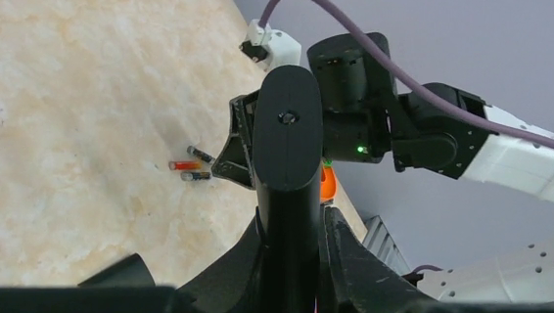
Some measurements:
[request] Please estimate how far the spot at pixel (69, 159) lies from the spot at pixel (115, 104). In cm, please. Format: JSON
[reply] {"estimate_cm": 9.5}
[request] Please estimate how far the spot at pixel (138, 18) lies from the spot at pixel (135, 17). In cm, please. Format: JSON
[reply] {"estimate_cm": 0.4}
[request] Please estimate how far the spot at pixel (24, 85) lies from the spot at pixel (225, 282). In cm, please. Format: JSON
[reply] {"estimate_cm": 40.7}
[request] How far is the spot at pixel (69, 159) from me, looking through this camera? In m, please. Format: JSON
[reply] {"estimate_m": 0.413}
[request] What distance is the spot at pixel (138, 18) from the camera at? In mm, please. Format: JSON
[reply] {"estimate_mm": 572}
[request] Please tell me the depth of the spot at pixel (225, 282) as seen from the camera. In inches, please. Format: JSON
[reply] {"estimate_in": 3.4}
